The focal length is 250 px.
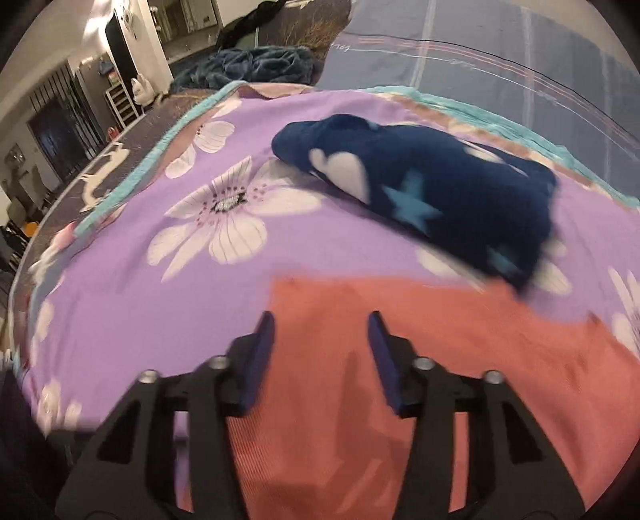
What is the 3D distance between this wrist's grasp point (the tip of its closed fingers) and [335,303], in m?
0.04

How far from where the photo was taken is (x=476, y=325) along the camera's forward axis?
0.447ft

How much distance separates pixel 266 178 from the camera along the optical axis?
33.6 cm

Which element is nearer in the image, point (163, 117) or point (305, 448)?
point (305, 448)

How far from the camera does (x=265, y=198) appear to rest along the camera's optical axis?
297 millimetres

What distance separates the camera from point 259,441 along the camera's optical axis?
4.52 inches

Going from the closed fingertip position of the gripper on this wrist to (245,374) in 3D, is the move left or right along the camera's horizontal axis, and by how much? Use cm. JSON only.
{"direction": "left", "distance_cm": 2.7}

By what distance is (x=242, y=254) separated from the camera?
0.744 ft

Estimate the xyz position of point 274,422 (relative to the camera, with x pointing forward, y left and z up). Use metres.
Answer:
(0.124, 0.029, -0.105)

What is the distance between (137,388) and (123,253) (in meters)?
0.34

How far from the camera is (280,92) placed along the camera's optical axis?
17.95 inches

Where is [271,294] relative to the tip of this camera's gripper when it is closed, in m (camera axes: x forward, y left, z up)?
(0.053, 0.039, 0.005)

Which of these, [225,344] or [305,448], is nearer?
[305,448]

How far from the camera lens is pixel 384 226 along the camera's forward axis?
0.23m

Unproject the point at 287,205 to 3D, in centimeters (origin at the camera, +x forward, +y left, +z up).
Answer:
(27.0, 3.8, 5.3)

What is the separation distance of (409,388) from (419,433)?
0.069ft

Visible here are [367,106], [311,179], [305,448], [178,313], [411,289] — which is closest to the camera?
[305,448]

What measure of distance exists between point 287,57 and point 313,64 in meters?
0.10

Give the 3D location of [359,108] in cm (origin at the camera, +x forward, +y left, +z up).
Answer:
(40.6, -7.4, 27.6)

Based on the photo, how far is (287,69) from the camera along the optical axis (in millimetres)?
659

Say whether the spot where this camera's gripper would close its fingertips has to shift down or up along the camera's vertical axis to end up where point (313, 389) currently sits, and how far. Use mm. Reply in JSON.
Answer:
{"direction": "down", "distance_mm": 49}

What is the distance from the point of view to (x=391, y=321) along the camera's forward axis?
0.15m

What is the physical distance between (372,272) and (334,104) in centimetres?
36.9

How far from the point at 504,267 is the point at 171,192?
0.46 metres

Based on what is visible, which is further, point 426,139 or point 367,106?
point 367,106

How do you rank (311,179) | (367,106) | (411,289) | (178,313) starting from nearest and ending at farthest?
(411,289)
(178,313)
(311,179)
(367,106)

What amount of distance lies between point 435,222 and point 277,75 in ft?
2.60
